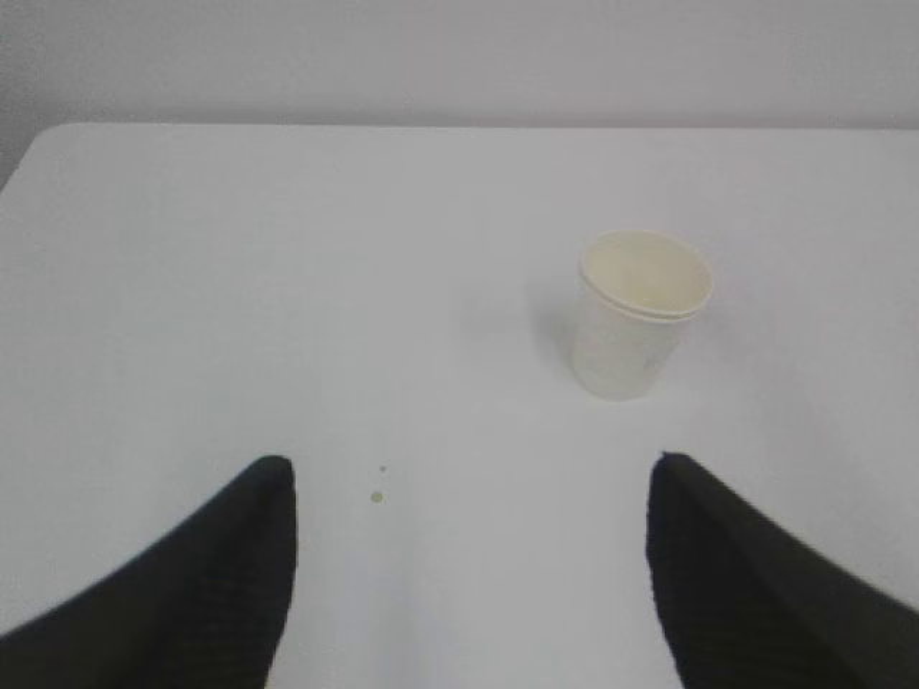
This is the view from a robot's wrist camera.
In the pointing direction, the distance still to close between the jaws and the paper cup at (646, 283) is 31 cm.
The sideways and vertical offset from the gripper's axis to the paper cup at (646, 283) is 11 cm right and 6 cm down.
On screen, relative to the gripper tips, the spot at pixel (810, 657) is lower.
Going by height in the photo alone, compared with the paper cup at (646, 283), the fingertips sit lower.
